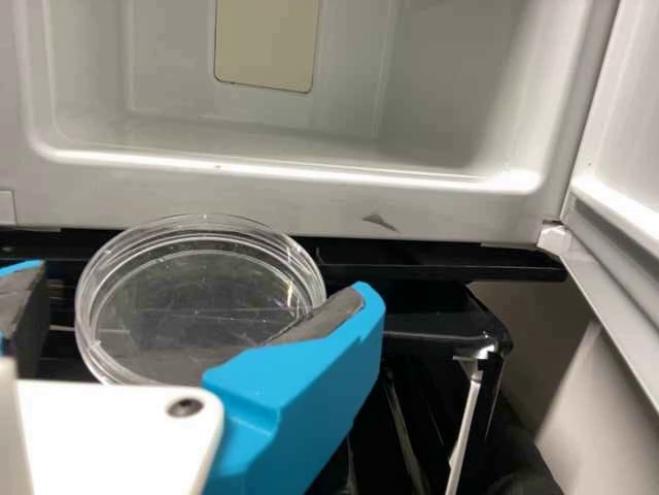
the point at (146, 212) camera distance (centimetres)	22.3
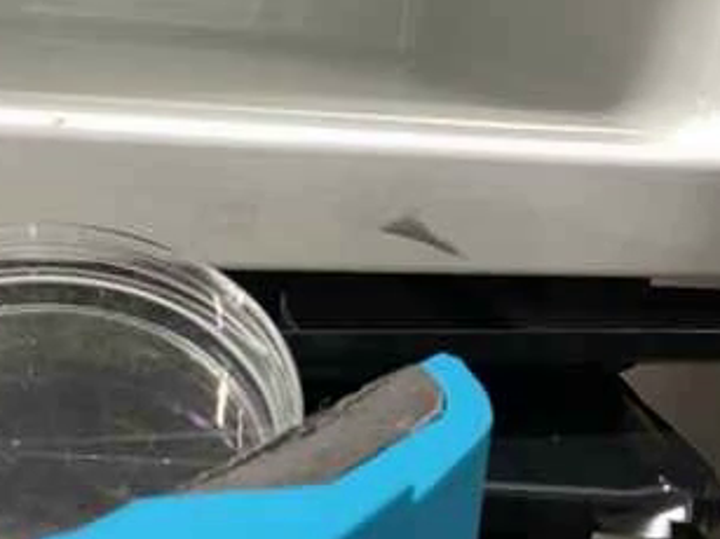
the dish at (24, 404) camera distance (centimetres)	21.3
